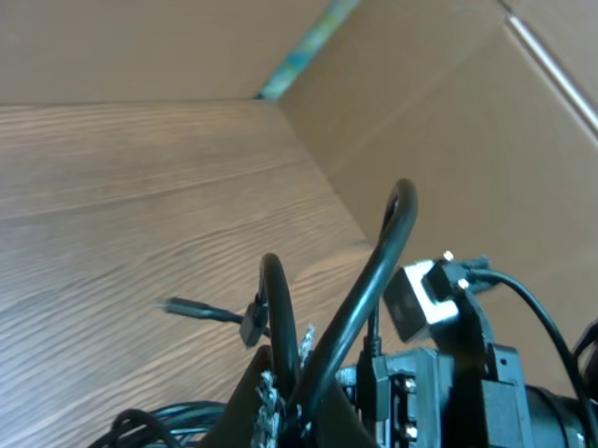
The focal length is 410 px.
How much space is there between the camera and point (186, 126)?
700mm

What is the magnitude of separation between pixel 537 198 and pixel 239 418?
0.71m

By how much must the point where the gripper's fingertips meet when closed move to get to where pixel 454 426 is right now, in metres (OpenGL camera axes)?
(0.075, -0.062, -0.095)

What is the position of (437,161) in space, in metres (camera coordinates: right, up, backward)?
(0.251, 0.114, -0.733)

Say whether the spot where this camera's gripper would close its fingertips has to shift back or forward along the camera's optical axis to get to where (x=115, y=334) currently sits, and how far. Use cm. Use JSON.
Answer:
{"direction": "forward", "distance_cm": 36.1}

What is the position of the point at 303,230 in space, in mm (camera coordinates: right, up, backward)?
(8, -13, -748)

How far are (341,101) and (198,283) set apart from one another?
0.48m

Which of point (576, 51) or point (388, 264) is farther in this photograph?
point (576, 51)

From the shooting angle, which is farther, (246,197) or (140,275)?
(246,197)

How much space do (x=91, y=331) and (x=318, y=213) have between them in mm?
471

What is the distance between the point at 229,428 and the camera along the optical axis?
5.9 cm

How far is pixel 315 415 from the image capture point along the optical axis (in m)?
0.07

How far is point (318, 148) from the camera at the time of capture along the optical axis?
2.911 ft

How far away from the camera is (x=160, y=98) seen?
0.69 meters

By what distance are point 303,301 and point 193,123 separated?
363mm

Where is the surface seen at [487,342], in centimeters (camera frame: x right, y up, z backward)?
(9.3, -5.9, -19.9)

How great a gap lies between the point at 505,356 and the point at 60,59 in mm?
574

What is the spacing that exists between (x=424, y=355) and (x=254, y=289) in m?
0.43

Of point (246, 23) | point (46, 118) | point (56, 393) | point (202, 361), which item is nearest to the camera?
point (56, 393)

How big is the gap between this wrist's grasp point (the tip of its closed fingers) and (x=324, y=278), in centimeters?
63.0

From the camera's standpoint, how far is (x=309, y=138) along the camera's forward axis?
0.90m

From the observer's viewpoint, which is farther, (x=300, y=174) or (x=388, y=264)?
(x=300, y=174)

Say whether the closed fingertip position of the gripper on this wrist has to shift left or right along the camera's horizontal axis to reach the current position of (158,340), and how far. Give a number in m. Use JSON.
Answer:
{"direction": "left", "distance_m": 0.167}

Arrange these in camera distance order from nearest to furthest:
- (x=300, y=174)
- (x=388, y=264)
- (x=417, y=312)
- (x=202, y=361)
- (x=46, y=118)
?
(x=388, y=264) < (x=417, y=312) < (x=202, y=361) < (x=46, y=118) < (x=300, y=174)

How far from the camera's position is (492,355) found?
190mm

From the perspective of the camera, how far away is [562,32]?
1.898ft

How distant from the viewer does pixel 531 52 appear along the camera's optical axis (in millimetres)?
607
